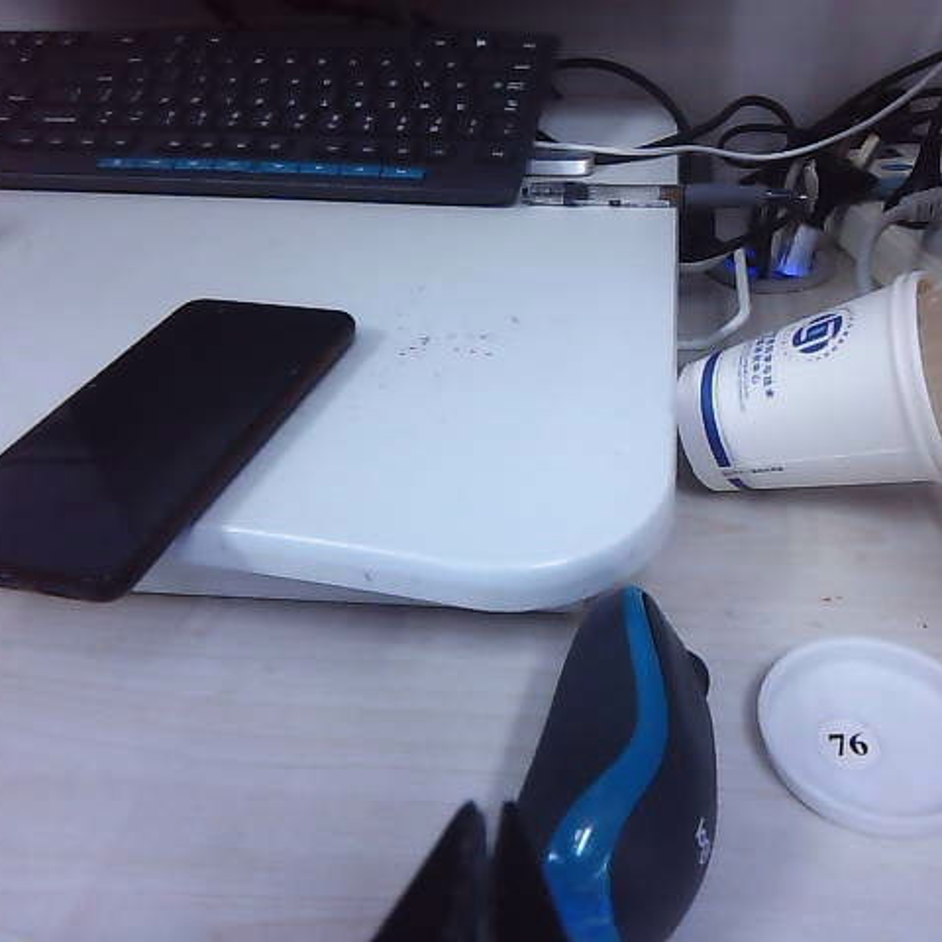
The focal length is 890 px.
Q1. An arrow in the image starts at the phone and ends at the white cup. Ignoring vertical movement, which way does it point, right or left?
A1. right

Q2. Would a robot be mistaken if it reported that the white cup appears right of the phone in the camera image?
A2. no

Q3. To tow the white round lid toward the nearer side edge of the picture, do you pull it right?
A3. yes

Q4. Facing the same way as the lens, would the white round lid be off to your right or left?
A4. right

